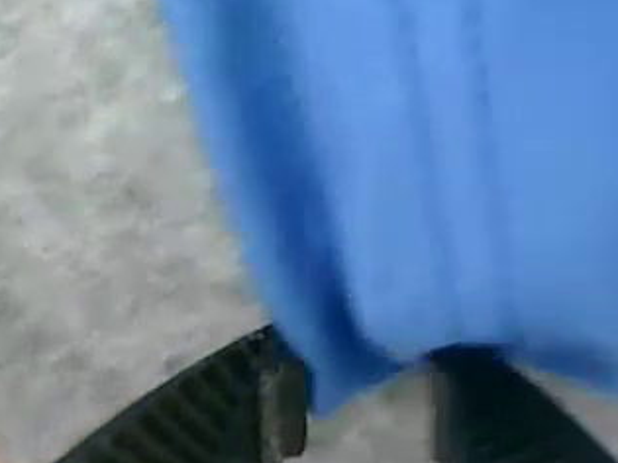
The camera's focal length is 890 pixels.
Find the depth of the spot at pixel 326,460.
0.135 meters.
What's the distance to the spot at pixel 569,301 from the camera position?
0.116 meters.
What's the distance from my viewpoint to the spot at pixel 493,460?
0.098 meters.
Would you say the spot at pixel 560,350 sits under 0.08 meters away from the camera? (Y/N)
N.
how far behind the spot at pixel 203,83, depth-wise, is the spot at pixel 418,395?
0.022 meters.
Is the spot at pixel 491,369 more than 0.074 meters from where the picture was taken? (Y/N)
Y.
